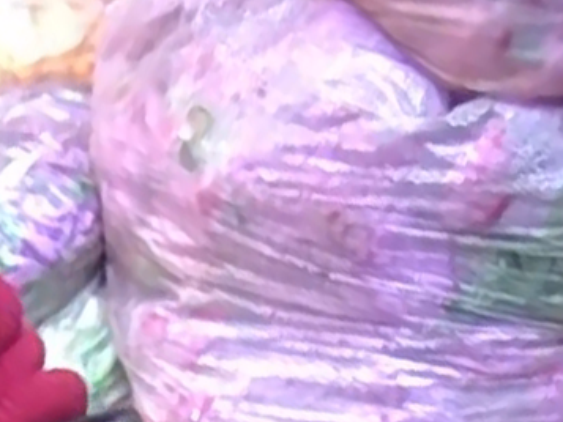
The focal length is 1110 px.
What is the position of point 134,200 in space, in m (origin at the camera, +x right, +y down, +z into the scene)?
(-0.095, -0.007, 0.731)

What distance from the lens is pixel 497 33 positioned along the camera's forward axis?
1.796 ft

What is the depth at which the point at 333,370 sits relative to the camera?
2.160 feet

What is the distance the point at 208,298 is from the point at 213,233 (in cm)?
4.7

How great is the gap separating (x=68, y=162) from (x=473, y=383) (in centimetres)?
34.6

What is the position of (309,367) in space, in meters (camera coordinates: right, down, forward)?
(0.017, 0.094, 0.666)

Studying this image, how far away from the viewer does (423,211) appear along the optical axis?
1.935 ft

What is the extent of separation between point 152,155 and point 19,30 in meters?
0.263

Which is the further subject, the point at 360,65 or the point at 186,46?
the point at 186,46

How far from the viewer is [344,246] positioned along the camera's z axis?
0.616 m

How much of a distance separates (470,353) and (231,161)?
175 mm

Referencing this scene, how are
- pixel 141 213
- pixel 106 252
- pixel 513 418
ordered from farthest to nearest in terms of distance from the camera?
pixel 106 252
pixel 141 213
pixel 513 418

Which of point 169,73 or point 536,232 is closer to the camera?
point 536,232

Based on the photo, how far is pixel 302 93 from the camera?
603mm

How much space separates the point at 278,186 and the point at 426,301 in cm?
10.5

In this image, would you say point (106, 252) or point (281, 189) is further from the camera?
point (106, 252)

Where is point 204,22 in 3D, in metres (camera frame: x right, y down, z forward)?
(-0.047, -0.114, 0.682)

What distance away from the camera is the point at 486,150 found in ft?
1.855

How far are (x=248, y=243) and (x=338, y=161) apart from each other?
86mm

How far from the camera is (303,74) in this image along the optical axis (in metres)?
0.606

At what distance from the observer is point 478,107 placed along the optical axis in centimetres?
57.1

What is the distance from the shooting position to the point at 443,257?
0.603 meters

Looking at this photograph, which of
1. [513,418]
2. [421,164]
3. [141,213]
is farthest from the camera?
[141,213]
